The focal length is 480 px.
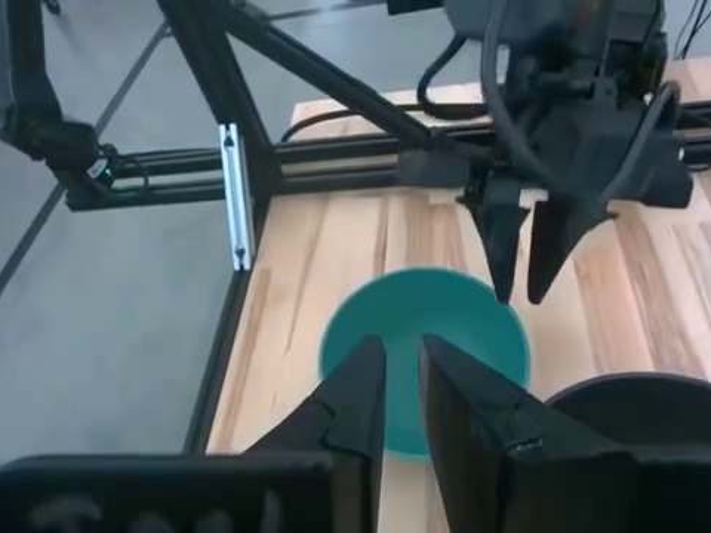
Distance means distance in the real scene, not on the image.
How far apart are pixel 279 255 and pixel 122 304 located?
1341 millimetres

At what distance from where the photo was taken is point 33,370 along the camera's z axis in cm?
153.5

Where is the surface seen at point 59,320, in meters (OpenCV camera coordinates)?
(-1.024, 0.187, 1.646)

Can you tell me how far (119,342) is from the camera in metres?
1.540

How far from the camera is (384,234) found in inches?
19.97

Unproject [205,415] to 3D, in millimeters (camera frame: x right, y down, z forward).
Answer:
(-132, 131, 420)

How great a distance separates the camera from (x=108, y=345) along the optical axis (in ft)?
5.049

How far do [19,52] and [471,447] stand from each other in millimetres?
598

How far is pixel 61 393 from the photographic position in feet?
4.799

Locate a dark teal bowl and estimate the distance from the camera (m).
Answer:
(449, 320), 0.392 m

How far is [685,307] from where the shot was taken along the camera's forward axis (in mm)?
398

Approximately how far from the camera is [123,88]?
257.2 centimetres

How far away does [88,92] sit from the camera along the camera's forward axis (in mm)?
2623

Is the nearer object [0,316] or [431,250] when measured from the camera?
[431,250]

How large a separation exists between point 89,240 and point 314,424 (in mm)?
2086

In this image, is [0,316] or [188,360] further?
[0,316]

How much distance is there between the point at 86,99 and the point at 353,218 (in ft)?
8.656

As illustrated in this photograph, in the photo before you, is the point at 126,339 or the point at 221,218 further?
the point at 126,339
